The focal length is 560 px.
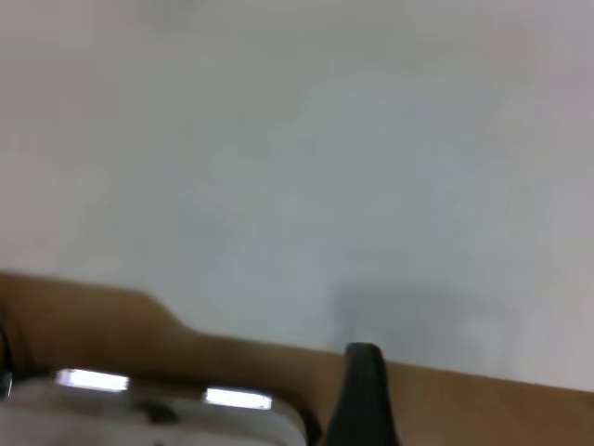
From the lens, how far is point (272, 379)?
45.5 cm

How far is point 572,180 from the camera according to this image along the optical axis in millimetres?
463

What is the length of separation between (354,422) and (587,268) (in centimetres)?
43.0

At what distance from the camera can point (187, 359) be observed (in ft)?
1.504

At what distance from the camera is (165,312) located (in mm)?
462

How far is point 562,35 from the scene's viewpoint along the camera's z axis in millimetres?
470

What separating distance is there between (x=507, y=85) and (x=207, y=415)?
0.357 metres

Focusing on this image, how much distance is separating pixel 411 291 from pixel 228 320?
15.1 centimetres

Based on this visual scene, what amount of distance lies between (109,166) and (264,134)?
132 mm

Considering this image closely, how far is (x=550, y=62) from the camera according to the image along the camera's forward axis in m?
0.469

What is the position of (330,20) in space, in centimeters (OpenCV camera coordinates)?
(3.3, -17.3, 47.5)

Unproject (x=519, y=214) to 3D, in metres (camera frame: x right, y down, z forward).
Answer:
(0.185, -0.011, 0.462)

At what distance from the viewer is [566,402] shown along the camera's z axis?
45.0 cm

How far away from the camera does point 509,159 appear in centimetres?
46.5

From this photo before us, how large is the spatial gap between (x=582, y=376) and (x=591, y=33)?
27.9cm

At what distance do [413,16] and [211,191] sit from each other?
22.3cm

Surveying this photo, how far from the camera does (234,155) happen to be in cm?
47.1

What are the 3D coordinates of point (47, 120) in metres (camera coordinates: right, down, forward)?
(-0.204, -0.090, 0.476)
